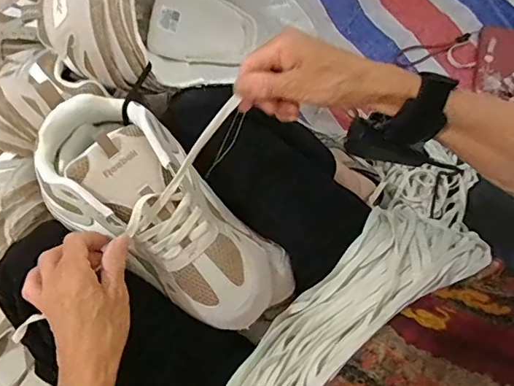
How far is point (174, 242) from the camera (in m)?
0.396
